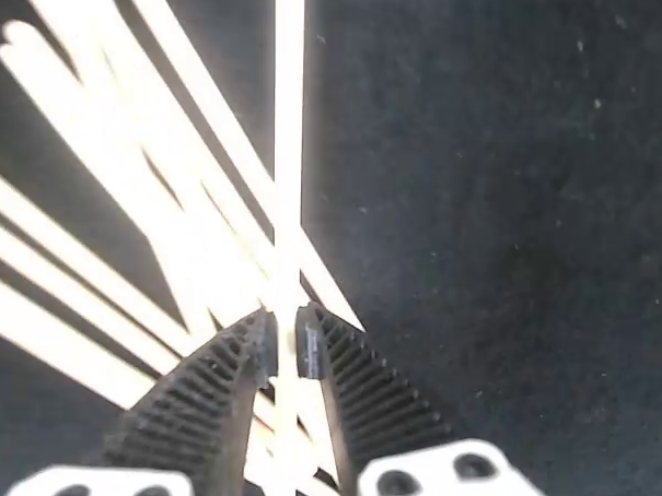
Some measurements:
Can you tell how far the spot at pixel x=42, y=115 is from the camera?
[1] 12.5 cm
[2] 49.0 cm
[3] 6.3 cm
[4] 24.7 cm

1

Estimate depth: the spot at pixel x=380, y=74.
[1] 26.6 cm
[2] 12.7 cm

2

Estimate the distance from the camera to the spot at pixel x=313, y=210.
[1] 7.4 cm
[2] 13.9 cm

2

The spot at pixel x=332, y=58 or the spot at pixel x=494, y=279: which one is farther away from the camera?
[1] the spot at pixel x=332, y=58
[2] the spot at pixel x=494, y=279

2

Need depth of the spot at pixel x=444, y=422 from the camera.
[1] 8.8 cm
[2] 17.1 cm
[3] 4.5 cm
[4] 33.3 cm

1

How far does the camera sit from the spot at pixel x=150, y=328?
[1] 8.1 cm
[2] 14.9 cm
[3] 4.4 cm

2

